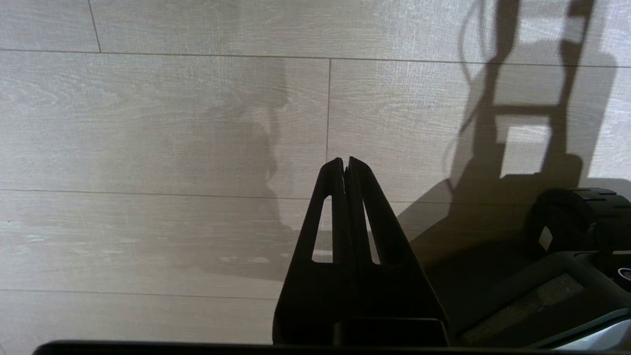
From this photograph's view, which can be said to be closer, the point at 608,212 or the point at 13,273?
the point at 608,212

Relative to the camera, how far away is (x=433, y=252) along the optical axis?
1.651ft

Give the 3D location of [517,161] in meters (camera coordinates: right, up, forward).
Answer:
(0.274, 0.025, 0.441)

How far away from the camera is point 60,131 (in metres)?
0.44

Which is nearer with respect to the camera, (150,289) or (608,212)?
(608,212)

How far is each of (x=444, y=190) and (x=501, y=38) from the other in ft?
0.67

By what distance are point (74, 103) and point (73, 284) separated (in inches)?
13.04

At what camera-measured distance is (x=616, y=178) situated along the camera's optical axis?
0.45 metres

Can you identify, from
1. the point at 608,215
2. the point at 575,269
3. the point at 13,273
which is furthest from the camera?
the point at 13,273

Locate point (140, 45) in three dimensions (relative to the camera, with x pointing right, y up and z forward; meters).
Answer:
(-0.218, 0.164, 0.391)

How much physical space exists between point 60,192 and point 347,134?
17.28 inches

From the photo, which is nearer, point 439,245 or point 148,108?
point 148,108

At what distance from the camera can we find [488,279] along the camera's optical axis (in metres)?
0.41

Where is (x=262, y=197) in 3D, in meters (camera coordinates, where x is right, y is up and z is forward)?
(-0.081, -0.025, 0.472)

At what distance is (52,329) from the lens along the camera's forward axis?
606 millimetres

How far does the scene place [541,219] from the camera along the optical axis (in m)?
0.44

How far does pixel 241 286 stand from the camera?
544 mm

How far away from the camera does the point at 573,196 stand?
39.7cm

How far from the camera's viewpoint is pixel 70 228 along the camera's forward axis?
50.7 cm

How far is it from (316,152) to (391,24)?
180 millimetres

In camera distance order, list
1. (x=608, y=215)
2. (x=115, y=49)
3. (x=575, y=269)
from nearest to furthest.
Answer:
(x=575, y=269) < (x=608, y=215) < (x=115, y=49)

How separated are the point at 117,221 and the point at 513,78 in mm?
596

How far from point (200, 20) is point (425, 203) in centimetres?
38.1
